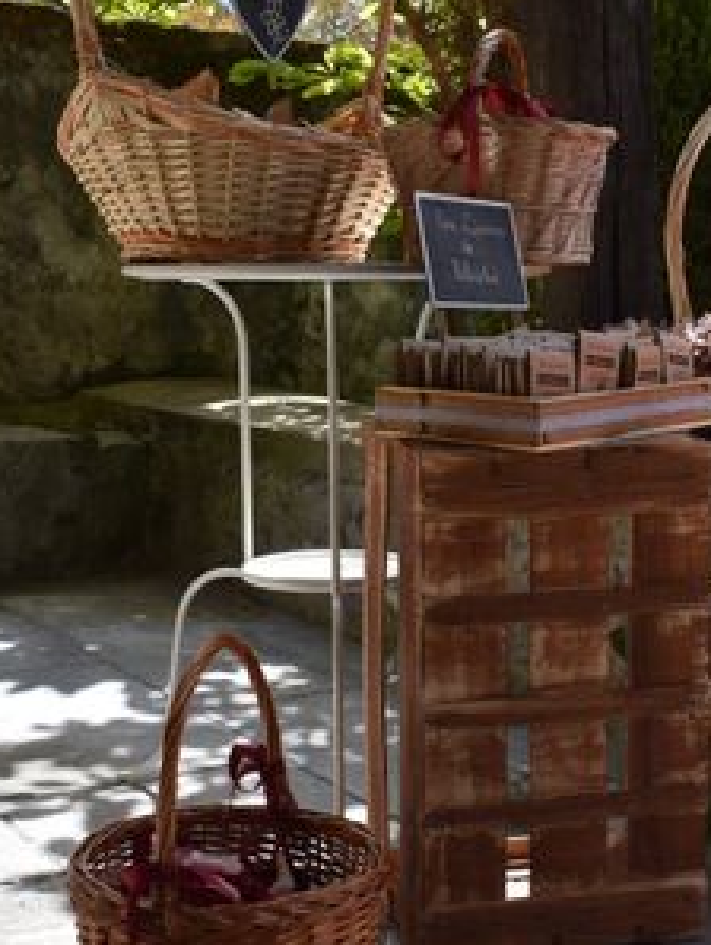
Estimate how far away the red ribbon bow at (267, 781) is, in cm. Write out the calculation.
Endpoints: (226, 757), (298, 808)
Actual span ≈ 13.7 cm
Span in the image = √((298 − 226)² + (808 − 757)²) = 88 px
Focal length ≈ 1860 px
Depth = focal length × actual span ÷ span in the image = 1860 × 13.7 ÷ 88 = 289.6 cm
